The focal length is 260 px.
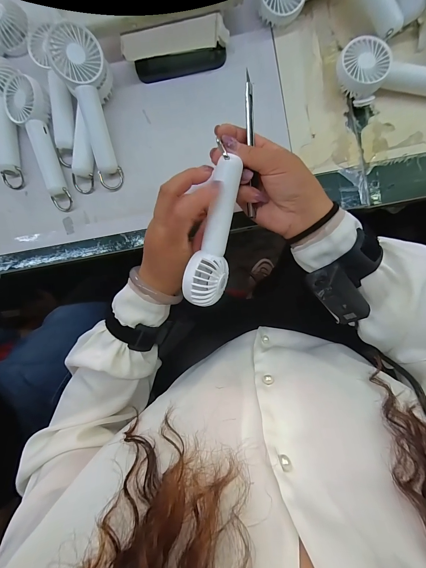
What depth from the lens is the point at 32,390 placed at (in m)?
0.542

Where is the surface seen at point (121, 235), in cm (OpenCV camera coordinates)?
(-12.2, -6.5, 34.7)

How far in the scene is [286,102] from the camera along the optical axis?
330 millimetres

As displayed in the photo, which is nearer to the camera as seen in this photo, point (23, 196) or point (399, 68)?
point (399, 68)

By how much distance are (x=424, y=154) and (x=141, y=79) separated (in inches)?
14.55

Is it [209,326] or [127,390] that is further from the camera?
[209,326]

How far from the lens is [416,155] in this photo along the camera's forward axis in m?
0.315

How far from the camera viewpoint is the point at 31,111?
32.3cm

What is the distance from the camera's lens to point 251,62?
334 mm

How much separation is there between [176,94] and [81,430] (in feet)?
1.392

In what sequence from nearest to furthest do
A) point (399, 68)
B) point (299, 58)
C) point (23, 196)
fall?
1. point (399, 68)
2. point (299, 58)
3. point (23, 196)

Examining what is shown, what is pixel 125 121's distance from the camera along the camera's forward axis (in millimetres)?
342

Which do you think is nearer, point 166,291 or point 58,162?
point 166,291

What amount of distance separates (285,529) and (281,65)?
17.87 inches

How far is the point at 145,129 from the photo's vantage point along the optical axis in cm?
34.6

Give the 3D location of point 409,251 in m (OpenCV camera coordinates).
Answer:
(0.188, -0.031, 0.248)

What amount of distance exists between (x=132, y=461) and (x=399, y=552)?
0.543ft

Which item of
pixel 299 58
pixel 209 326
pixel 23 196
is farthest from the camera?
pixel 209 326

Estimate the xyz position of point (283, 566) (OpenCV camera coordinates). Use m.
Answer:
(0.035, 0.142, 0.131)

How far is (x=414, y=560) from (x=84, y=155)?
1.466 feet

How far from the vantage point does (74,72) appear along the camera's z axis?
291mm

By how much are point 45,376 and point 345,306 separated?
0.604 metres

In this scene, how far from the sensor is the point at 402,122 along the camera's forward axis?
12.36 inches
